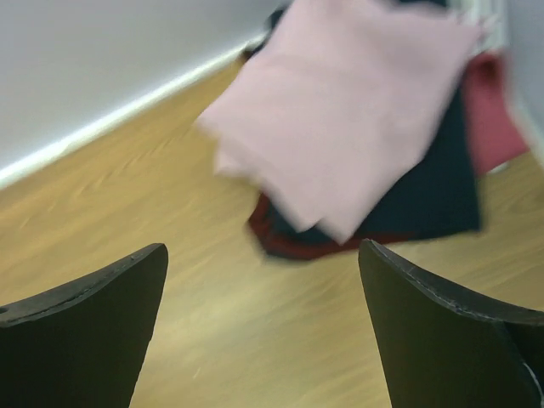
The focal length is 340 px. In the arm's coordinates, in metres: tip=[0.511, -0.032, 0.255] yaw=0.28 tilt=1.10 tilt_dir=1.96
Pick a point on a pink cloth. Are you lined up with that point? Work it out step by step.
Pink cloth: at (344, 95)
Spot straight below the gripper: (314, 267)
Offset right in the picture ≈ 0.043 m
Offset up in the picture ≈ 0.150 m
Picture right, in the arm's axes = (cos(yaw), sin(yaw)) = (cos(0.28), sin(0.28)) = (0.961, 0.276)
Picture up, in the arm's axes = (-sin(yaw), cos(yaw)) = (-0.276, 0.961)
Move = offset right × picture right + offset up × picture up = 0.043 × (0.961, 0.276) + 0.150 × (-0.276, 0.961) = (0.000, 0.156) m
Goal = tip + move = (0.511, -0.032) + (0.000, 0.156) = (0.511, 0.124) m
Distance to move = √(0.000² + 0.156²) = 0.156 m
Lined up (within 0.02 m)? 0.156 ≥ 0.02, so no
